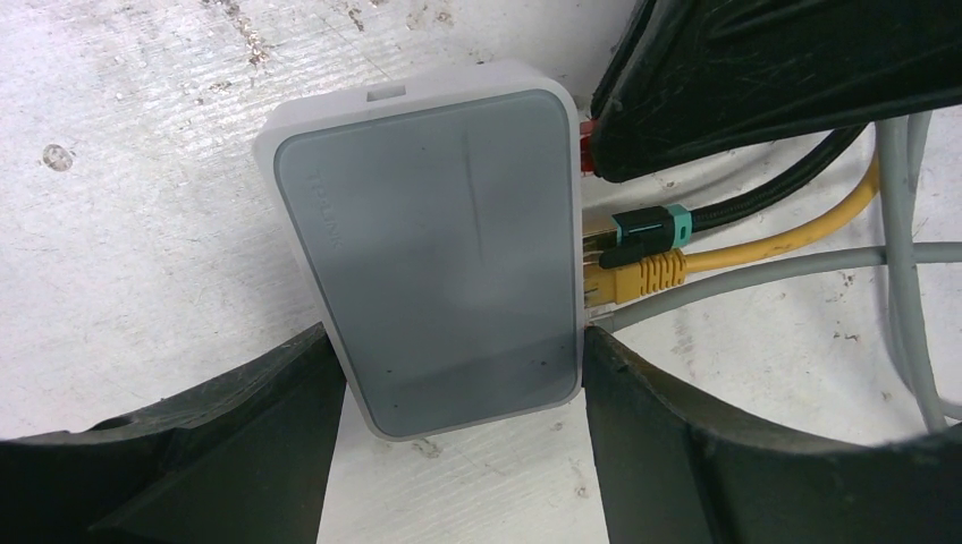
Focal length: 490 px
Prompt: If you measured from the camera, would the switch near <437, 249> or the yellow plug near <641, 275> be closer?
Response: the switch

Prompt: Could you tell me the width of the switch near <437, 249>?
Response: 6.8 cm

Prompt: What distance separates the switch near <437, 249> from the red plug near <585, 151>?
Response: 4.3 cm

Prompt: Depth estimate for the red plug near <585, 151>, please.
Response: 11.9 cm

